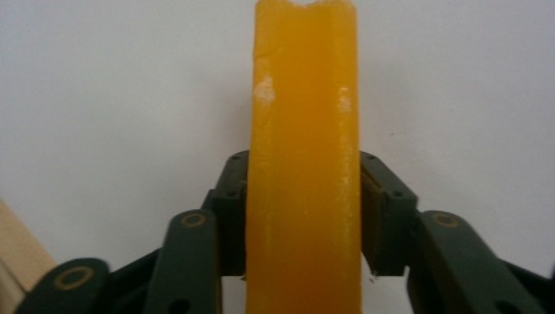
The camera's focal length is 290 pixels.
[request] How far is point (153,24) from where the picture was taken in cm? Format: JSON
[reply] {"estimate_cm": 14.9}
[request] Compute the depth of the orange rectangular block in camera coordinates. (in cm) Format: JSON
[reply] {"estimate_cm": 7.5}
